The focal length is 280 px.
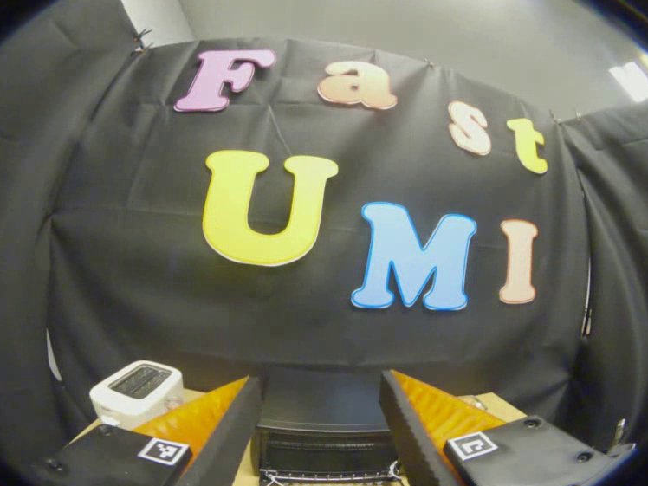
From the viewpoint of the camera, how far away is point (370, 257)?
28.26 inches

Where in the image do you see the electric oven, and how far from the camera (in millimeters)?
(325, 427), 339 millimeters

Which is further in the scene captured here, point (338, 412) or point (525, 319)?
point (525, 319)

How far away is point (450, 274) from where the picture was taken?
739mm

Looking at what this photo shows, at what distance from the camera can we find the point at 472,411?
0.088m

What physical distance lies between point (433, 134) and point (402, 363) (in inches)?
31.62

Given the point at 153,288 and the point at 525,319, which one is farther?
the point at 525,319

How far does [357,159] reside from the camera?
74.8cm

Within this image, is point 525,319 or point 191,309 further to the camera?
point 525,319

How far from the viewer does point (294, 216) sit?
699 mm

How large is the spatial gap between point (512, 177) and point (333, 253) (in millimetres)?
749

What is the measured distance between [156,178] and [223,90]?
0.398m

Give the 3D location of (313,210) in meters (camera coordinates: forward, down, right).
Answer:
(0.707, -0.094, -0.027)

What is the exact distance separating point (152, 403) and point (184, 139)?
76.2 centimetres

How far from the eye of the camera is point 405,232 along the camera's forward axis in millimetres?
736

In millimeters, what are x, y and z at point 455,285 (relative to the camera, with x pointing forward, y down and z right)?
(738, 137, 385)

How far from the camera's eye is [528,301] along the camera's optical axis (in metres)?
0.775

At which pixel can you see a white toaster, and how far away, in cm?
(137, 390), 36.2 cm

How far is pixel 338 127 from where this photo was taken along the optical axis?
753 mm
